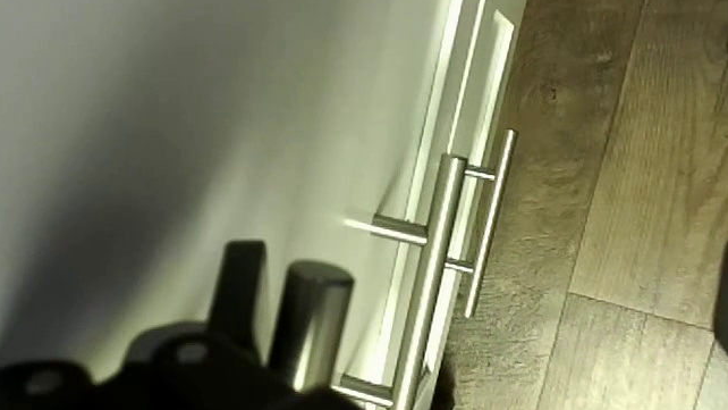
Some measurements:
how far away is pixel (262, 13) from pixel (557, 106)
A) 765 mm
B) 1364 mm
A
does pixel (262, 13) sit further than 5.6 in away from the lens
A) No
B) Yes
B
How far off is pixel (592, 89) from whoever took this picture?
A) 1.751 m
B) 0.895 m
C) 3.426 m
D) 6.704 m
B
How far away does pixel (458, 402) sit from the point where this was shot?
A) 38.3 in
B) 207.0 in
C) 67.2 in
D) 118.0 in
A
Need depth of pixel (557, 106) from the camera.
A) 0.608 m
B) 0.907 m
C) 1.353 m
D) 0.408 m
B
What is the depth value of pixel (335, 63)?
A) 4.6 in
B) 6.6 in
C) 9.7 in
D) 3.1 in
C
